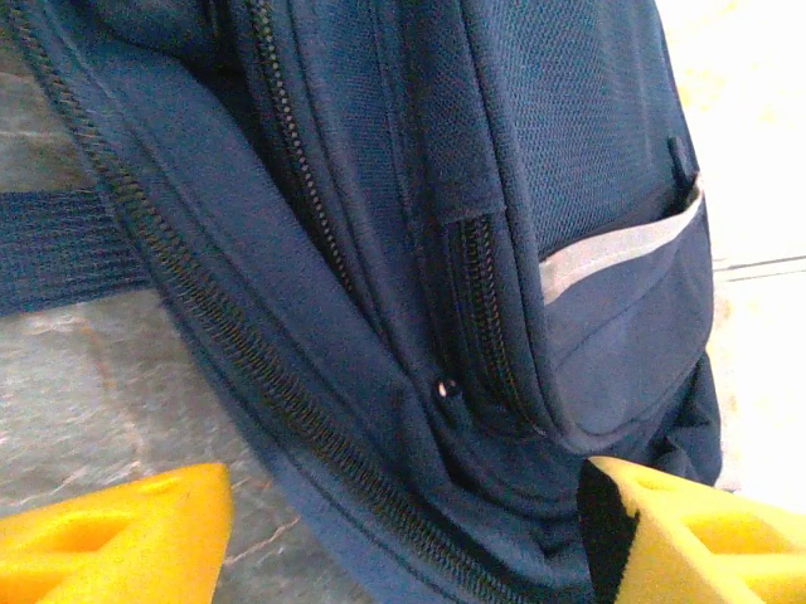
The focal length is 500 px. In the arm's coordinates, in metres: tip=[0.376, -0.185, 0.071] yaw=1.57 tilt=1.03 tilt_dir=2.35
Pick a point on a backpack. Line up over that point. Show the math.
Backpack: at (412, 223)
Going straight down, the gripper lands at: (341, 478)
Gap right in the image ≈ 0.003 m
Gap up in the image ≈ 0.053 m
Image right, in the arm's axes = (cos(yaw), sin(yaw)) = (cos(1.57), sin(1.57)) = (0.001, 1.000)
Image up, in the arm's axes = (-sin(yaw), cos(yaw)) = (-1.000, 0.001)
Move = gap right × image right + gap up × image up = 0.003 × (0.001, 1.000) + 0.053 × (-1.000, 0.001) = (-0.053, 0.003) m
New position = tip + move = (0.376, -0.185) + (-0.053, 0.003) = (0.323, -0.182) m
Length of the move = √((-0.053)² + 0.003²) = 0.053 m
Lined up before the move (within 0.02 m)? 0.053 ≥ 0.02, so no
